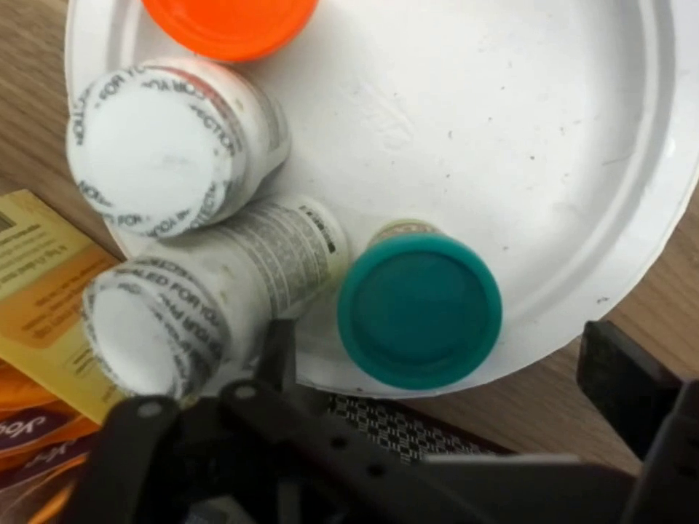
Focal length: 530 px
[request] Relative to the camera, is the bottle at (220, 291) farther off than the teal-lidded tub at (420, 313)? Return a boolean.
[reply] false
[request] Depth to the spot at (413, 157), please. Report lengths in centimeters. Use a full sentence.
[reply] The camera depth at the spot at (413, 157) is 20.4cm.
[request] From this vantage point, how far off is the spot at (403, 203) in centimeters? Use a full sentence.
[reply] The distance from the camera to the spot at (403, 203) is 21.0cm.
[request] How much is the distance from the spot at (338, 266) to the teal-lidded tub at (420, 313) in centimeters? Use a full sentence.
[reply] The spot at (338, 266) and the teal-lidded tub at (420, 313) are 4.6cm apart.
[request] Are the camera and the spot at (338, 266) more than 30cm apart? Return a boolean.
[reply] false
